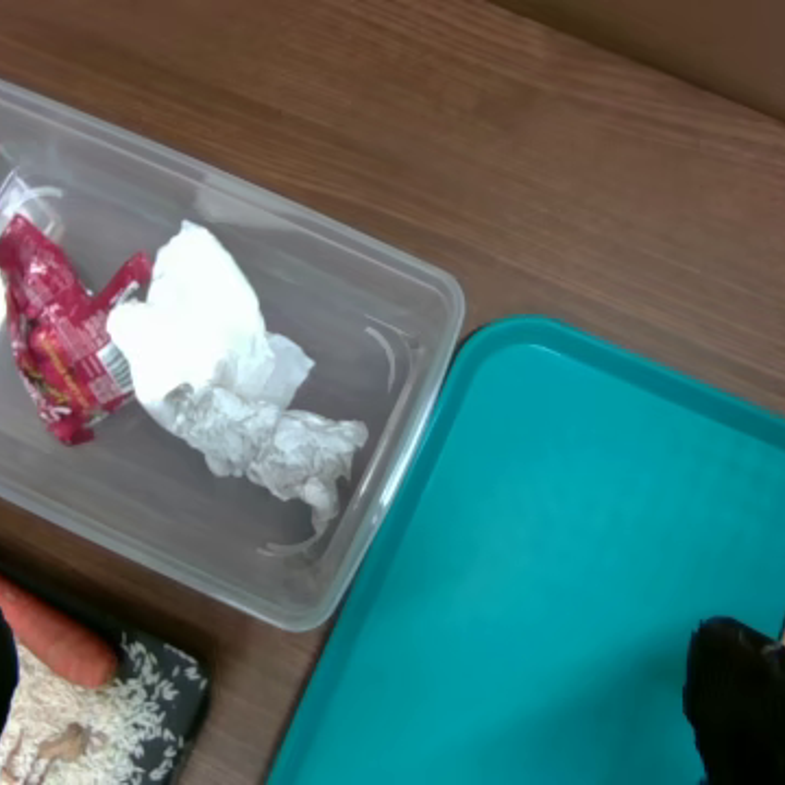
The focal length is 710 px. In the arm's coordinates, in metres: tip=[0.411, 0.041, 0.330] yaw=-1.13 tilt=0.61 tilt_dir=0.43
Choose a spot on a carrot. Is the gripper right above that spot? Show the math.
Carrot: at (68, 646)
Going straight down, the gripper lands at: (345, 540)
Gap right in the picture ≈ -0.155 m
Gap up in the picture ≈ -0.062 m
Picture right, in the arm's axes = (cos(yaw), sin(yaw)) = (cos(-1.13), sin(-1.13)) = (0.427, -0.904)
Picture up, in the arm's axes = (-sin(yaw), cos(yaw)) = (0.904, 0.427)
Move = gap right * picture right + gap up * picture up = -0.155 * (0.427, -0.904) + (-0.062) * (0.904, 0.427) = (-0.122, 0.114) m
Goal = tip + move = (0.411, 0.041) + (-0.122, 0.114) = (0.289, 0.155) m
Length of the move = sqrt((-0.122)^2 + 0.114^2) = 0.167 m
Lined up (within 0.02 m)? 0.167 >= 0.02, so no
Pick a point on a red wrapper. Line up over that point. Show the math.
Red wrapper: at (73, 363)
Going straight down, the gripper lands at: (345, 540)
Gap right in the picture ≈ -0.158 m
Gap up in the picture ≈ 0.099 m
Picture right, in the arm's axes = (cos(yaw), sin(yaw)) = (cos(-1.13), sin(-1.13)) = (0.427, -0.904)
Picture up, in the arm's axes = (-sin(yaw), cos(yaw)) = (0.904, 0.427)
Move = gap right * picture right + gap up * picture up = -0.158 * (0.427, -0.904) + 0.099 * (0.904, 0.427) = (0.022, 0.185) m
Goal = tip + move = (0.411, 0.041) + (0.022, 0.185) = (0.433, 0.226) m
Length of the move = sqrt(0.022^2 + 0.185^2) = 0.186 m
Lined up before moving (within 0.02 m)? 0.186 >= 0.02, so no
